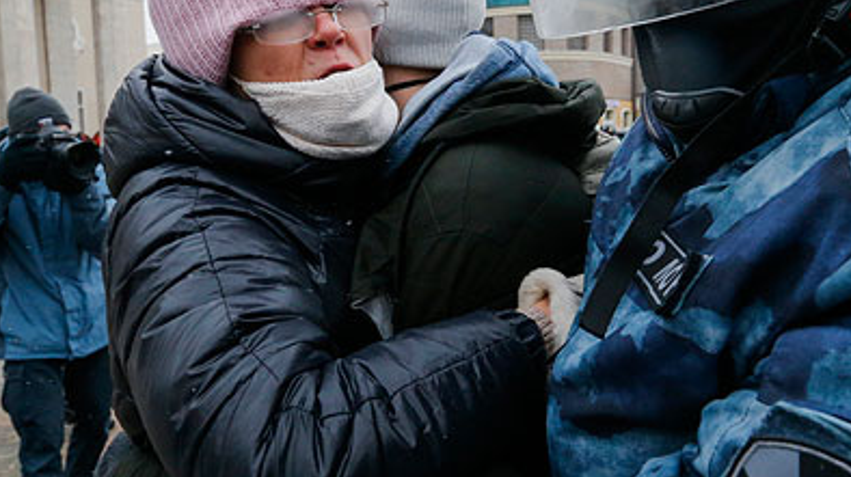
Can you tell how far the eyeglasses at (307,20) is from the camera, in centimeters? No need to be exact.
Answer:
About 87 cm.
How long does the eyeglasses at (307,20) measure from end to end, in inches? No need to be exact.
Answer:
About 6 in, I think.
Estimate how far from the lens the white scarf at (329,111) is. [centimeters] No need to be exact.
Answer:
Close to 82 cm.
